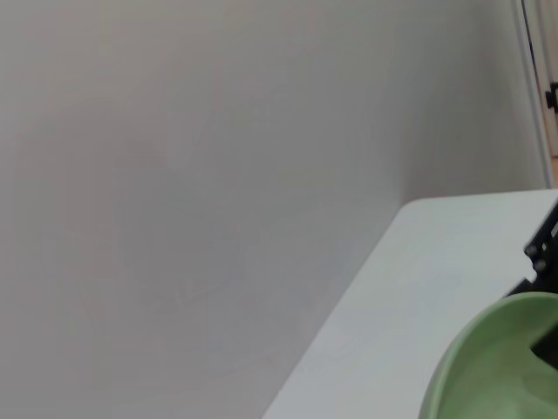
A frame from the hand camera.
[INFO] measured depth of the surface at <268, 128> (millimetres): 579
[INFO] Distance (the surface at <115, 380>, the surface at <268, 128>) (millimetres): 297
[INFO] distance camera to the surface at <383, 362> (millimetres): 558
[INFO] sensor-to-surface at <379, 216> distance (millimetres): 762
